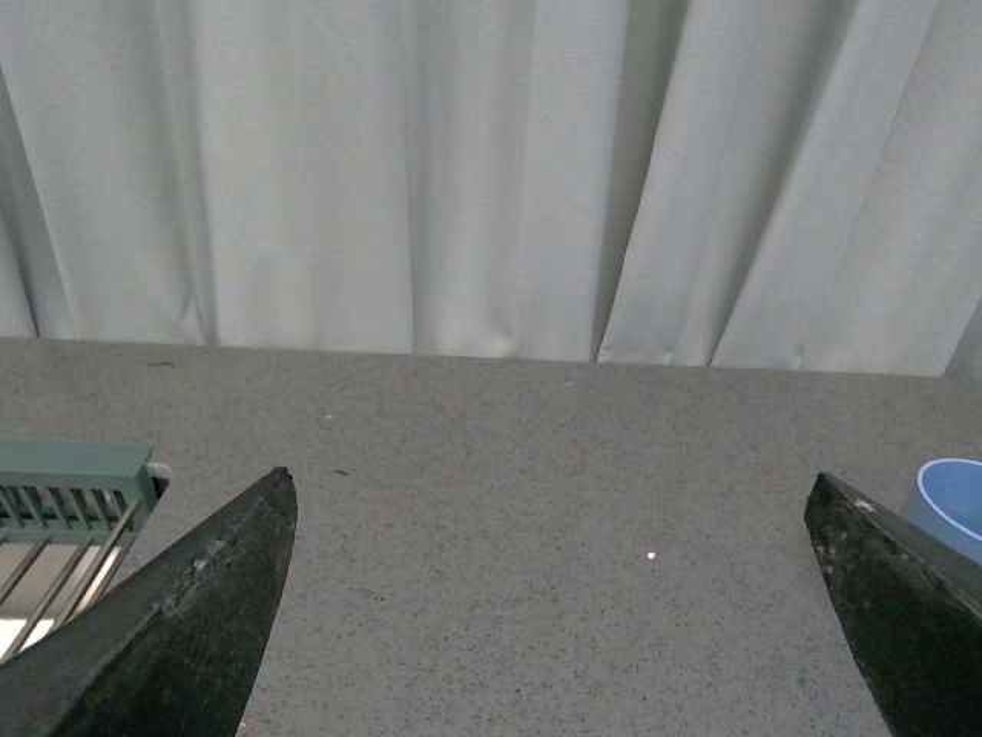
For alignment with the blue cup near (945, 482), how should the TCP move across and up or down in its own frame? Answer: right: 285 mm / down: 188 mm
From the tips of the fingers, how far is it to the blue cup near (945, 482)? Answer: ~409 mm
